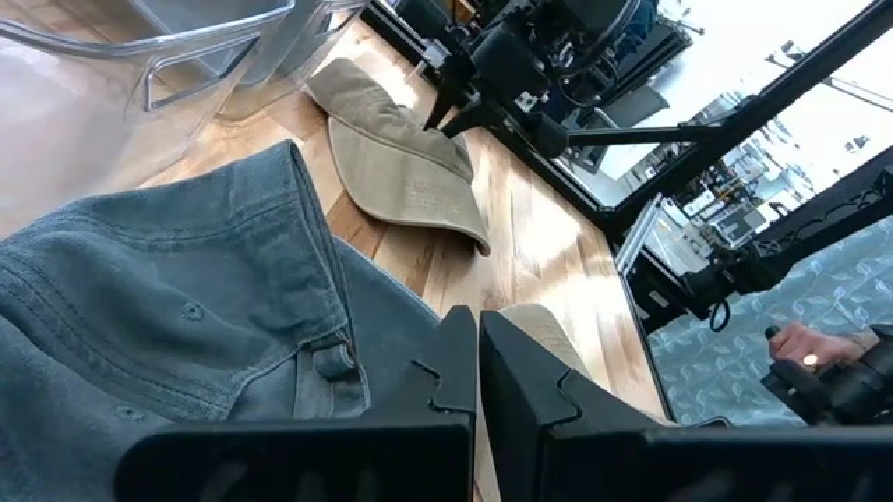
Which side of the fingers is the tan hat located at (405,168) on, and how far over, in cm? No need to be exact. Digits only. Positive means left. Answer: 5
